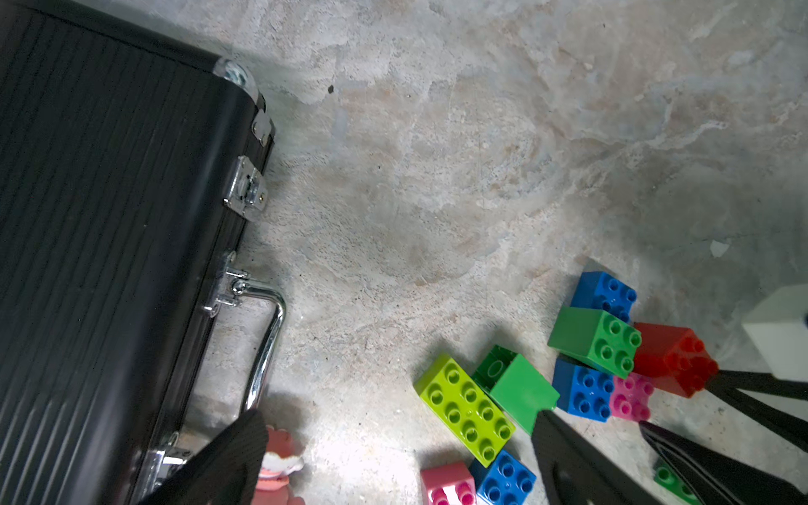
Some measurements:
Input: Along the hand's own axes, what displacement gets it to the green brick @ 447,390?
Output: Right 3.1 cm / down 6.6 cm / forward 6.5 cm
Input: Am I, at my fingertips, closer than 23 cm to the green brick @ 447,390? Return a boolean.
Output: True
